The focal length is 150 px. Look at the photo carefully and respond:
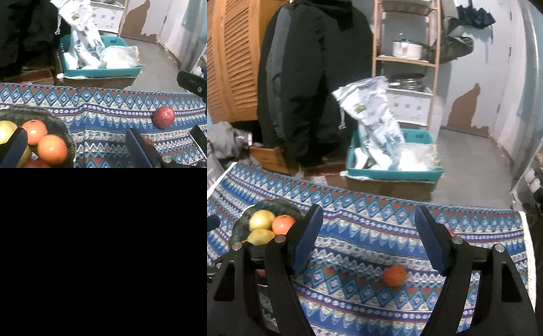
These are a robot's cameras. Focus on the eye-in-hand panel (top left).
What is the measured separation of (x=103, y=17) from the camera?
2.427 feet

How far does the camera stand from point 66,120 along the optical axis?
361 mm

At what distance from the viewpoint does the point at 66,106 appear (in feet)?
1.276

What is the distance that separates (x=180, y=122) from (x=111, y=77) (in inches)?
13.26

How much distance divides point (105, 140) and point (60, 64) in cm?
38.9

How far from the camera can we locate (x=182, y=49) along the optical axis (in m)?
1.611

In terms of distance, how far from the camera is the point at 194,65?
44.91 inches

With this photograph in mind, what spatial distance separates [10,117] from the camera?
30.3 centimetres

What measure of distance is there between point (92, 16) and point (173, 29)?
4.637 feet

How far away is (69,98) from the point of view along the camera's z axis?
1.334 ft

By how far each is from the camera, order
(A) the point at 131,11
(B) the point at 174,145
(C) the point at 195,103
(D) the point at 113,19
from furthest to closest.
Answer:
(A) the point at 131,11
(D) the point at 113,19
(C) the point at 195,103
(B) the point at 174,145

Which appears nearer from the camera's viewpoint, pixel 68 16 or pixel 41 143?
pixel 41 143

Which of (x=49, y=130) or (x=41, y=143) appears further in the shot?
(x=49, y=130)

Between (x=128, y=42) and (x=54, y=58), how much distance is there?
120.4 cm

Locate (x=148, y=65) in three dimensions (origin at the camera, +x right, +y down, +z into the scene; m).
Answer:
(0.465, -0.191, 1.438)

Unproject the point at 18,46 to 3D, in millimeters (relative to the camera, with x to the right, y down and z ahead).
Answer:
(-355, -165, 525)

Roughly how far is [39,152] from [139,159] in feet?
0.744

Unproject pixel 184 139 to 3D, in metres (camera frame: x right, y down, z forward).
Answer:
(0.289, 0.183, 0.420)

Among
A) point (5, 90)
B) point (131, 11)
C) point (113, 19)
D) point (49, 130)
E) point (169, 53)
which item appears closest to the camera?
point (49, 130)

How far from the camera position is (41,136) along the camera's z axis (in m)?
0.271

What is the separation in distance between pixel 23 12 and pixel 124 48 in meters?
0.443

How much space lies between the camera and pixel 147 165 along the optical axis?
74 millimetres

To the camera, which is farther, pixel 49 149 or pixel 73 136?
pixel 73 136
